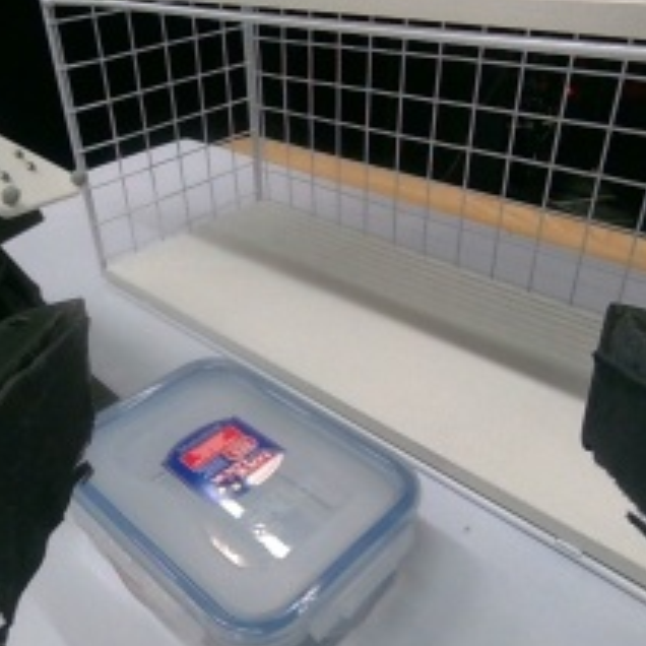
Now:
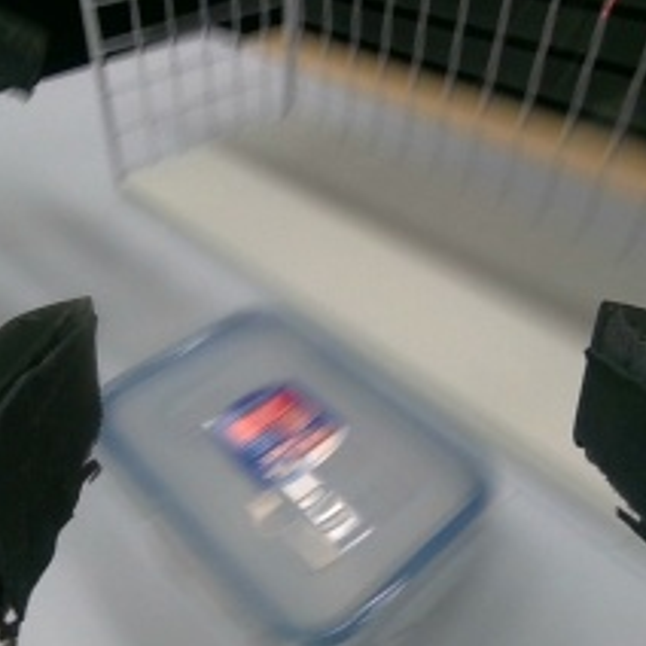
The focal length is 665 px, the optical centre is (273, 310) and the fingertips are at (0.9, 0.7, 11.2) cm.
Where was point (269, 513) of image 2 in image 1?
[216, 524]
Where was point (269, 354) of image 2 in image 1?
[217, 397]
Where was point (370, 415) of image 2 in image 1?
[307, 440]
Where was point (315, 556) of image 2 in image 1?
[258, 556]
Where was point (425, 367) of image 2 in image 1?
[367, 406]
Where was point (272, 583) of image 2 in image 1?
[218, 583]
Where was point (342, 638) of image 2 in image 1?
[284, 623]
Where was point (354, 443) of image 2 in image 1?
[291, 465]
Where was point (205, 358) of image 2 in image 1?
[161, 402]
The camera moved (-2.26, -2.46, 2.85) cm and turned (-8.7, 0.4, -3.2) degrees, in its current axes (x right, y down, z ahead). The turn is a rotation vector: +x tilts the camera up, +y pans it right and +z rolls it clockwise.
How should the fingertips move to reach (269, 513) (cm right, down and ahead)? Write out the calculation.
Same point in image 1: (216, 524)
Lens distortion: small
Corrected for the turn = (216, 524) rotated by (8.7, -0.4, 3.2) degrees = (205, 414)
Shift in y = 414 - 513 = -99 px
Pixels from centre = 414 - 310 = 104 px
Depth = (focal length · move down - pixels from centre · move ahead) / shift = (665 · (-2.46) - 104 · 2.85) / (-99) = (-1635.9 - 296.4) / (-99) = -1932.3 / (-99) = 19.5 cm
Right of the camera = (x - centre x) · depth / focal length = (269 - 273) · 19.5 / 665 = -0.1 cm
Down from the camera = (y - centre y) · depth / focal length = (513 - 310) · 19.5 / 665 = 6.0 cm
From the fingertips = (right, down, depth) - fingertips = (-0.1, 6.0, 19.5) - (0.9, 0.7, 11.2) = (-1.0, 5.3, 8.3) cm
Would closing now pinch that exact spot? no
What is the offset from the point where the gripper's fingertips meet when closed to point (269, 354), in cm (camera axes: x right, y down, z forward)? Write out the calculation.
Same point in image 1: (217, 397)
Lens distortion: small
Corrected for the turn = (217, 397) rotated by (8.7, -0.4, 3.2) degrees = (211, 292)
Shift in y = 292 - 354 = -62 px
Pixels from centre = 292 - 310 = -18 px
Depth = (focal length · move down - pixels from centre · move ahead) / shift = (665 · (-2.46) - (-18) · 2.85) / (-62) = (-1635.9 - (-51.3)) / (-62) = -1584.6 / (-62) = 25.6 cm
Right of the camera = (x - centre x) · depth / focal length = (269 - 273) · 25.6 / 665 = -0.2 cm
Down from the camera = (y - centre y) · depth / focal length = (354 - 310) · 25.6 / 665 = 1.7 cm
From the fingertips = (right, down, depth) - fingertips = (-0.2, 1.7, 25.6) - (0.9, 0.7, 11.2) = (-1.1, 1.0, 14.4) cm
Would closing now pinch that exact spot? no
